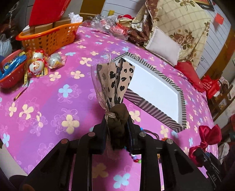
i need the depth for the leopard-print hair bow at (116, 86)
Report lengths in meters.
0.106
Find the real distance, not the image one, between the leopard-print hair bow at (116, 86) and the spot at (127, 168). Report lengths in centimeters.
16.7
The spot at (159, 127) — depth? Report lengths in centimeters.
23.4
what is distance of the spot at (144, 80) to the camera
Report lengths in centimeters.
34.4
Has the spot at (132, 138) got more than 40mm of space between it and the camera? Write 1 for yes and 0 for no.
1
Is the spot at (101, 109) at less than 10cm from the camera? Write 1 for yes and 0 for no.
0
